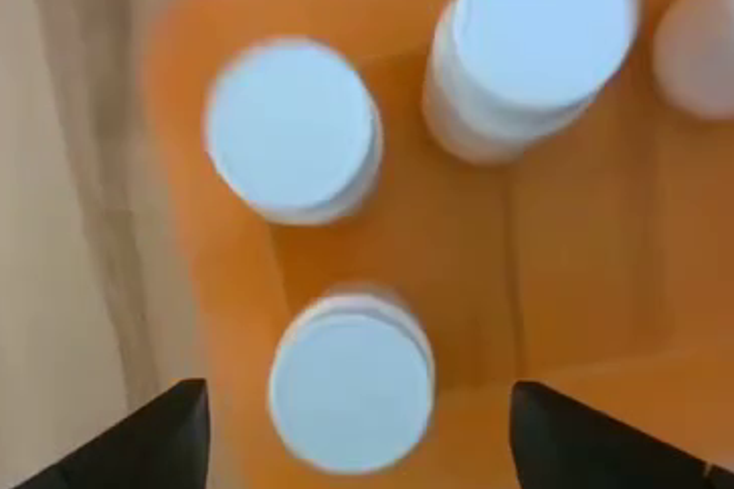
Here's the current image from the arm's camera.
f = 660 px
* **the white cap at x=290, y=128 position wrt fingertips:** 1 centimetre to the left, then 4 centimetres up, then 5 centimetres forward
* **forward gap from the jaw tips along the gripper's pointing direction to the orange basket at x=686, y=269:** 10 centimetres
* **depth at the bottle at x=352, y=372:** 14 centimetres
* **the orange basket left-right offset from the fingertips:** 11 centimetres to the right
